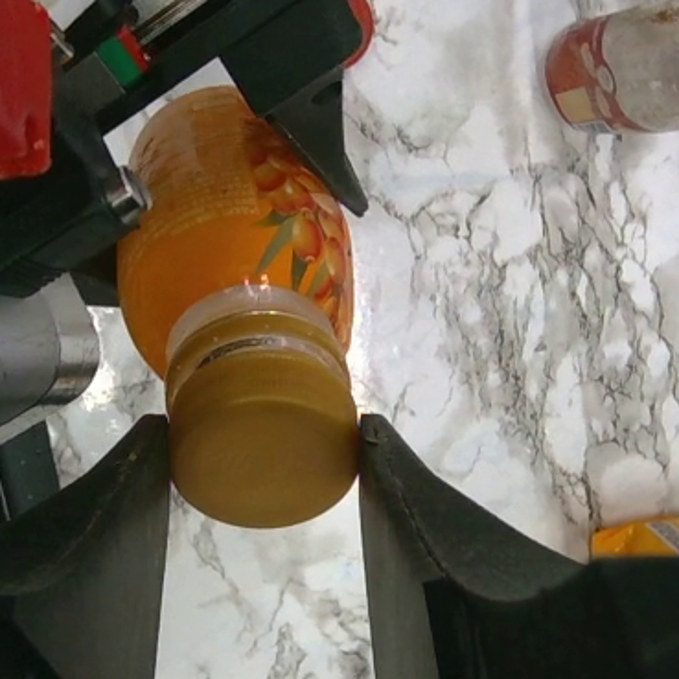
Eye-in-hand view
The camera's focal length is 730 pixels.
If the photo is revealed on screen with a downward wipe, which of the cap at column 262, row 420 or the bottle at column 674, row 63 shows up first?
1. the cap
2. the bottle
2.
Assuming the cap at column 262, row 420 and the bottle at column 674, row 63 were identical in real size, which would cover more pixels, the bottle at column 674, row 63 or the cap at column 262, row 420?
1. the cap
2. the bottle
1.
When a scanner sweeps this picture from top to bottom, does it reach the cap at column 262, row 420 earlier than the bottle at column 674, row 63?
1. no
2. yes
1.
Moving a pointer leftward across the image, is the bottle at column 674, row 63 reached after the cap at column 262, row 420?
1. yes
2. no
2.
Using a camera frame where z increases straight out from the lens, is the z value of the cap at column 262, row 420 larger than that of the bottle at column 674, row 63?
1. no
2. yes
1.
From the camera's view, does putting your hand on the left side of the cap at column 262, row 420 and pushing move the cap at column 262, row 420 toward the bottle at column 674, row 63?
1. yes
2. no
1.
